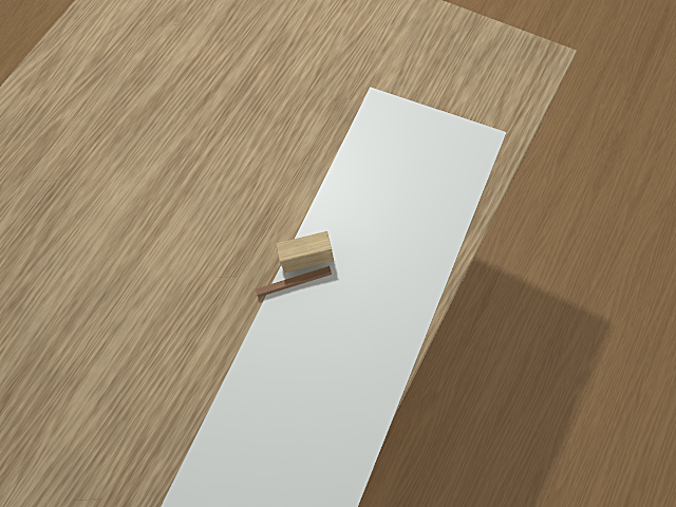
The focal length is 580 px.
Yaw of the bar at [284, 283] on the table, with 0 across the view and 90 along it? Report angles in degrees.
17°.
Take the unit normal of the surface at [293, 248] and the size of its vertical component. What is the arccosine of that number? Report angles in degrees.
0°.
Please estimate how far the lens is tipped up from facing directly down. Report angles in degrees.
21°.
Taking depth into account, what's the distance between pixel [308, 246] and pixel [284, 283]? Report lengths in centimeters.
6cm.
